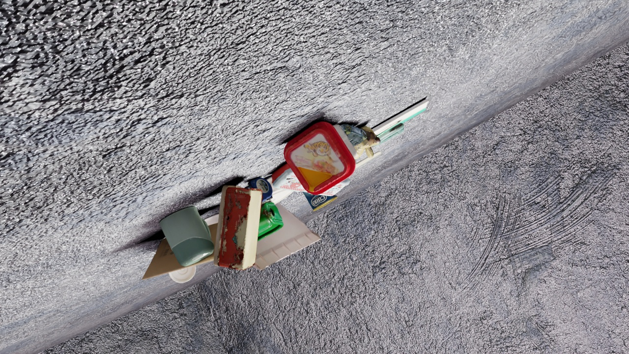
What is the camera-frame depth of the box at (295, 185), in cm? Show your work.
Edge pixels: (277, 175), (347, 185)
Actual size across the view ≈ 17.1 cm
Size in pixels = √((347 - 277)² + (185 - 175)²) = 71 px
Focal length ≈ 450 px
Distance = focal length · actual size / size in pixels = 450 · 17.1 / 71 = 108.4 cm
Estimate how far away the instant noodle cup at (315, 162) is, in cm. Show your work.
Edge pixels: (303, 130), (338, 183)
Actual size across the view ≈ 12.2 cm
Size in pixels = √((338 - 303)² + (183 - 130)²) = 64 px
Distance = focal length · actual size / size in pixels = 450 · 12.2 / 64 = 85.8 cm
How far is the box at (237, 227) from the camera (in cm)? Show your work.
Edge pixels: (243, 187), (233, 268)
Actual size across the view ≈ 17.0 cm
Size in pixels = √((243 - 233)² + (268 - 187)²) = 82 px
Distance = focal length · actual size / size in pixels = 450 · 17.0 / 82 = 93.3 cm
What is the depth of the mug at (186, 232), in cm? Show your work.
Edge pixels: (176, 211), (201, 260)
Actual size across the view ≈ 11.8 cm
Size in pixels = √((201 - 176)² + (260 - 211)²) = 55 px
Distance = focal length · actual size / size in pixels = 450 · 11.8 / 55 = 96.5 cm
